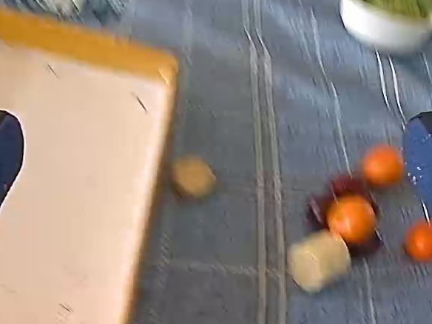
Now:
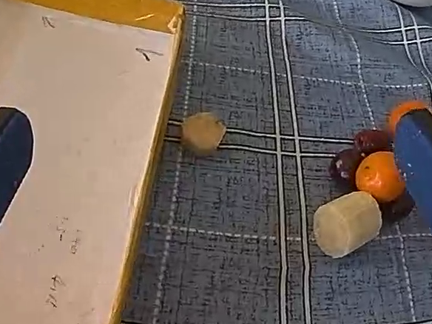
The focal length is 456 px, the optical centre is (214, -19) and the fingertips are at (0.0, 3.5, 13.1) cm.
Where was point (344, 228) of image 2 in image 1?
[315, 266]
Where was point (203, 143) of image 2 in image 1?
[192, 186]
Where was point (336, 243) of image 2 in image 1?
[308, 278]
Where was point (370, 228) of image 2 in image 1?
[339, 266]
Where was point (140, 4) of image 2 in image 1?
[135, 50]
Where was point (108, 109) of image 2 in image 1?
[106, 152]
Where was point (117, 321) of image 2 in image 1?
out of view
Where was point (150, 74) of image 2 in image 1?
[144, 119]
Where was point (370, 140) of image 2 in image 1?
[343, 184]
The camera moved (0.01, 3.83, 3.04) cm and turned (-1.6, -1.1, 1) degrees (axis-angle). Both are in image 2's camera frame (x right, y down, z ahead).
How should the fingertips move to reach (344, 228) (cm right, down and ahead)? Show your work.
In image 1: (315, 266)
Lens distortion: too large to triangulate
Depth by eye ≈ 23.2 cm
Right of the camera ≈ 7.7 cm
Down from the camera ≈ 14.6 cm
From the fingertips = (right, down, depth) - fingertips = (7.7, 14.6, 23.2) - (0.0, 3.5, 13.1) = (7.7, 11.1, 10.1) cm
Between the fingers? no
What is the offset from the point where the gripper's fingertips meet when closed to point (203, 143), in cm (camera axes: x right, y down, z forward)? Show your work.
In image 1: (192, 186)
Lens distortion: too large to triangulate
Depth by eye ≈ 29.7 cm
Right of the camera ≈ -0.7 cm
Down from the camera ≈ 11.1 cm
From the fingertips = (right, down, depth) - fingertips = (-0.7, 11.1, 29.7) - (0.0, 3.5, 13.1) = (-0.7, 7.6, 16.6) cm
Between the fingers? no
